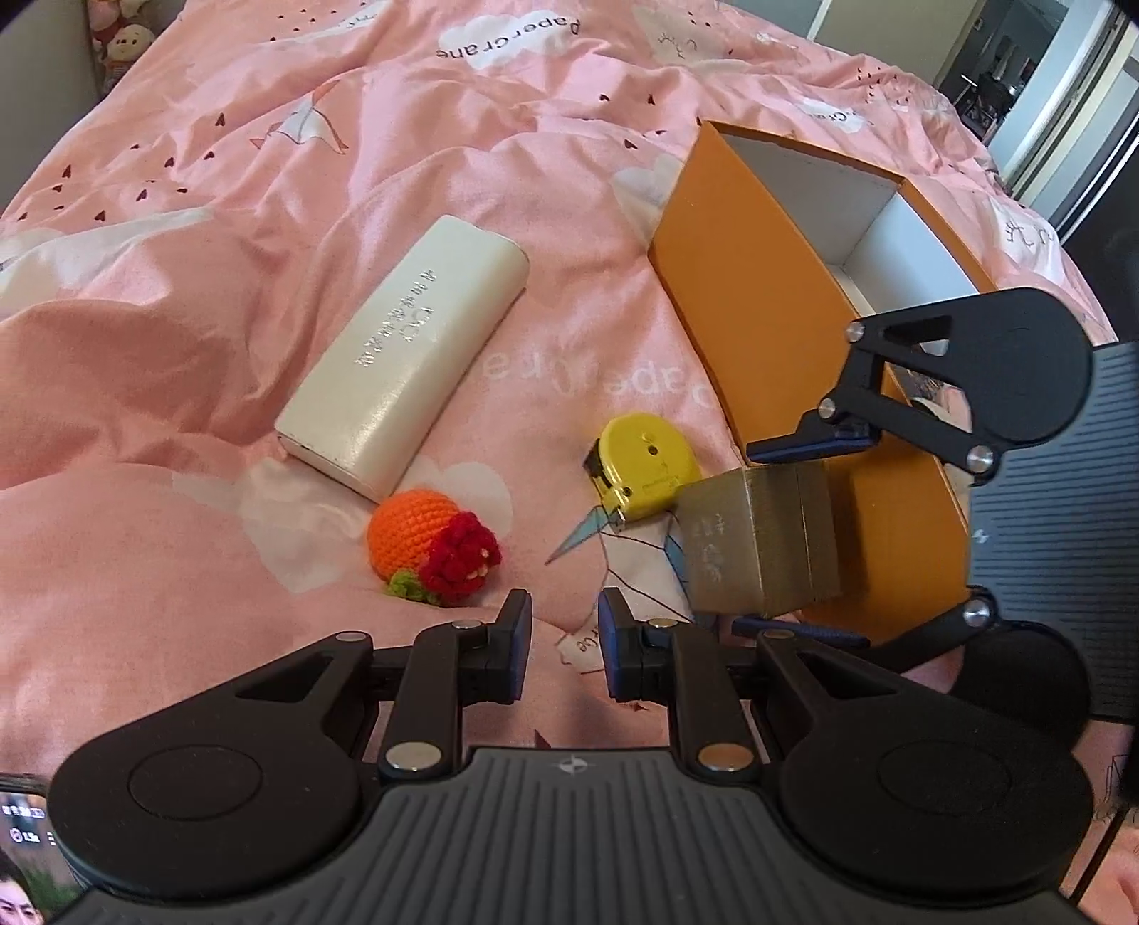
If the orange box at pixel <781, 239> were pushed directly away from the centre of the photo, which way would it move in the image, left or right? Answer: right
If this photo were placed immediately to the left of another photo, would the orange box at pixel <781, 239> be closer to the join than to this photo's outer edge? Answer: yes
